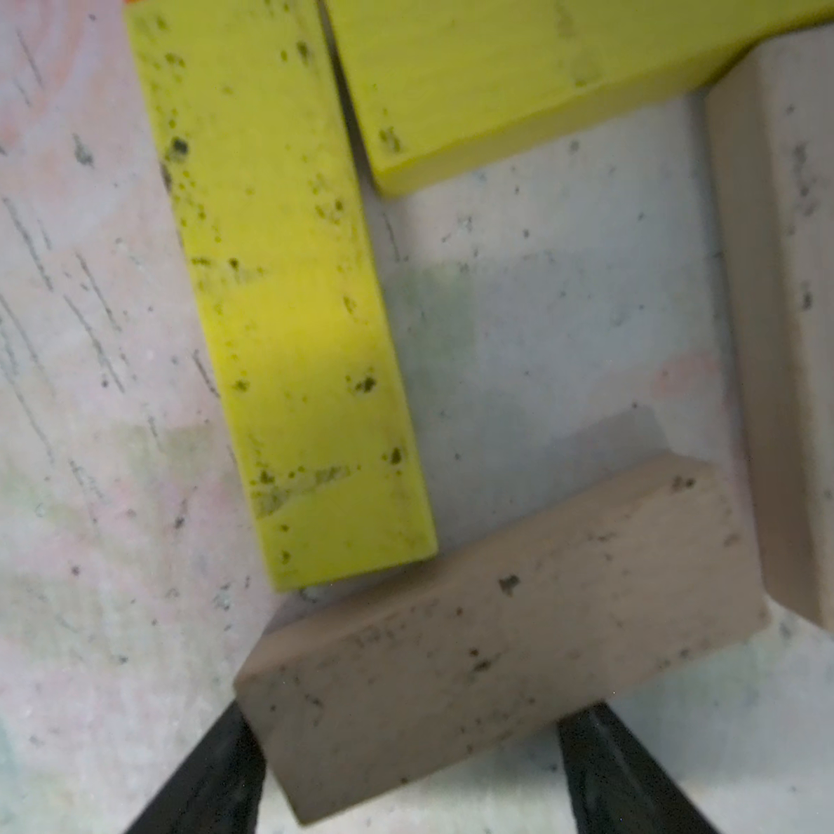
Does pointing the jaws straight at the tan block @ (548,638) require an upward or a downward shift in the gripper camera image?
=> Up, toward the tan block @ (548,638).
In order to align with the yellow block @ (230,59), should the arm translate left or right?
=> That's left.
Relative to where the hand is now, is the tan block @ (548,638) left or right?
=> Easy: right.
How far forward must the end effector still travel before its fingertips come level with the yellow block @ (230,59)?
=> 2.7 cm.
